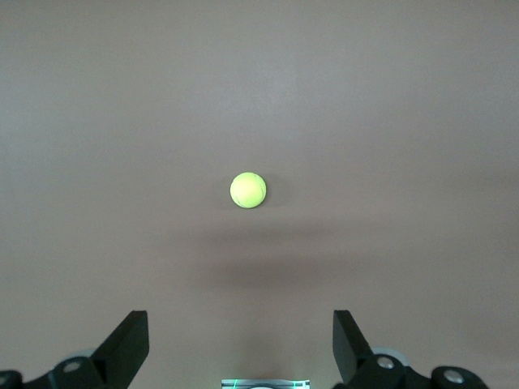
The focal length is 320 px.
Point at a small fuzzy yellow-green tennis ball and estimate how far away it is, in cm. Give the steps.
Pixel: (247, 186)
Opposite edges: (230, 190), (265, 190)
Size in the image = 265 − 230 = 35 px
True size ≈ 6.4 cm
Depth = focal length × true size ÷ size in the image = 320 × 6.4 ÷ 35 = 58.5 cm
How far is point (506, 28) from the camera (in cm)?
54.3
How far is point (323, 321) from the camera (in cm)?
65.1
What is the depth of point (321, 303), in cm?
64.5
